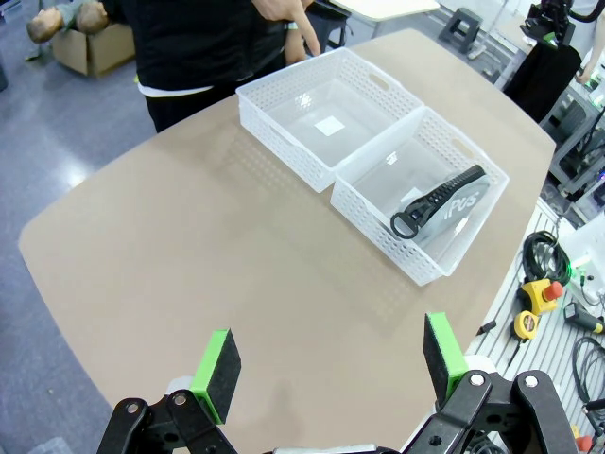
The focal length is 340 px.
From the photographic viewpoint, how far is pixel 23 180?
1.376 meters

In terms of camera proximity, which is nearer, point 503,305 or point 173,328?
point 173,328

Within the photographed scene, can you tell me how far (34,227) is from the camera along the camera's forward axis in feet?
1.337

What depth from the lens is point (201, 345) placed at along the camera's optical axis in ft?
1.295

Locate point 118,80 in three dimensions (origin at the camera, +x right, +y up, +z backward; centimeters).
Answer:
(-119.7, 98.0, -184.0)

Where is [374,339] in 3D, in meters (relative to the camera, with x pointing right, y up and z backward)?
(0.096, -0.145, -0.444)

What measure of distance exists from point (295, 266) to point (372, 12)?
37.22 inches

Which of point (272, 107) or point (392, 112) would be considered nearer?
point (272, 107)

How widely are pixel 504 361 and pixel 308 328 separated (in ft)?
1.572

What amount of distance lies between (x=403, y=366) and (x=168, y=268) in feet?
1.130

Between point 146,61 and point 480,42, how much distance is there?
11.801ft

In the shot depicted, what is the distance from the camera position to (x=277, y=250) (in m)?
0.479

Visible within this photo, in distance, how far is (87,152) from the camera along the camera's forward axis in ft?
5.074

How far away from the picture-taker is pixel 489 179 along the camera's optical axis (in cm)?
59.0

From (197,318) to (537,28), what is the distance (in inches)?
32.79

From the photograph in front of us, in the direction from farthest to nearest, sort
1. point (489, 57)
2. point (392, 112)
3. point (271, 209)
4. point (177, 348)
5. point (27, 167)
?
point (489, 57), point (27, 167), point (392, 112), point (271, 209), point (177, 348)

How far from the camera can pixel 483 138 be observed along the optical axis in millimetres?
728

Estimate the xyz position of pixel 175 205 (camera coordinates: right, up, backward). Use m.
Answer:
(-0.188, 0.039, -0.478)

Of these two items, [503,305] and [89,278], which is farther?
[503,305]

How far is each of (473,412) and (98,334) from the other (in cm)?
43.0

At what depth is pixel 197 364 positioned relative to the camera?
0.382 metres

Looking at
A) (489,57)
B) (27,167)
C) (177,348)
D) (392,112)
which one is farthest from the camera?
(489,57)

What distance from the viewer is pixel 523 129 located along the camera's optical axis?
2.656 feet
